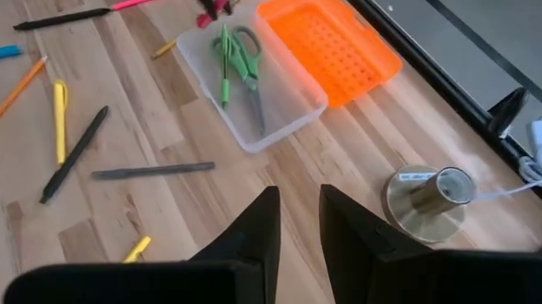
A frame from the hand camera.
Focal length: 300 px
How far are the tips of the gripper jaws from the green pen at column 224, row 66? 14.2 inches
